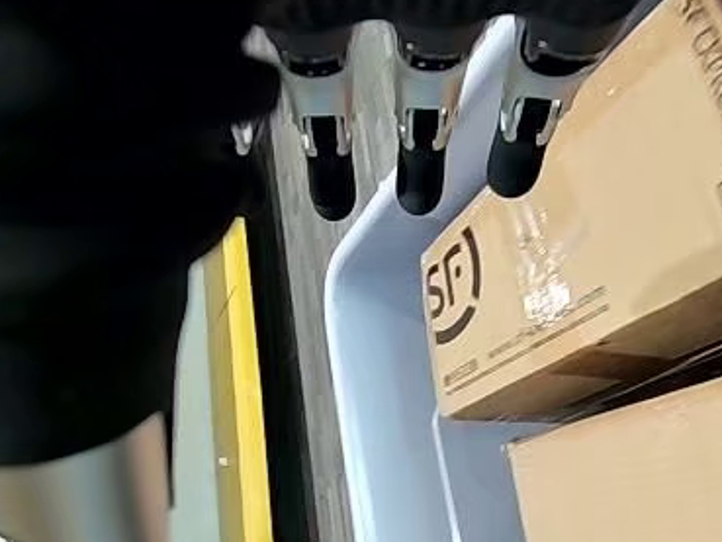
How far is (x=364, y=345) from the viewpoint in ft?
1.636

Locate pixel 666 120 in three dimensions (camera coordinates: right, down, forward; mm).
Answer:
(137, -67, 278)

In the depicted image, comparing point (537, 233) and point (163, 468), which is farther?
point (537, 233)

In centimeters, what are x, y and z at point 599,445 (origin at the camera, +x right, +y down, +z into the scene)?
(14.1, 10.3, 35.4)

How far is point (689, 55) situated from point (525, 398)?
0.215 meters

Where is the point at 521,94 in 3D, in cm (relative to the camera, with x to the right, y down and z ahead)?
(3.5, -3.8, 13.5)

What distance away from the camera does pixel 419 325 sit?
1.673ft

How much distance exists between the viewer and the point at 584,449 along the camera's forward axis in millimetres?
364

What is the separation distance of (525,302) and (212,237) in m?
0.316

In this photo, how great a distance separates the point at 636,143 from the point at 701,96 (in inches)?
1.38

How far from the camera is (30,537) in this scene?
0.213 feet

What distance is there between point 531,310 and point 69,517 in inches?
12.46

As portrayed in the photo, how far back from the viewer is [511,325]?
370 millimetres

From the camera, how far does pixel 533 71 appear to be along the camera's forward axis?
126mm

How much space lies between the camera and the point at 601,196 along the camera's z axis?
1.020 ft

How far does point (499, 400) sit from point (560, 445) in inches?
1.84

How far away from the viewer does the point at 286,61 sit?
13.3cm

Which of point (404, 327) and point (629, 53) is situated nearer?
point (629, 53)

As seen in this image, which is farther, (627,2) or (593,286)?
(593,286)

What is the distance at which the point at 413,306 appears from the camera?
0.514 m

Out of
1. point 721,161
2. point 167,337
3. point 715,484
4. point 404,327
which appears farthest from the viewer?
point 404,327

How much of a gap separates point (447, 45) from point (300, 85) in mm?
34

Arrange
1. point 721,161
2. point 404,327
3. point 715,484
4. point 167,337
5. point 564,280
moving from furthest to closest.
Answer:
point 404,327 > point 564,280 > point 715,484 > point 721,161 > point 167,337
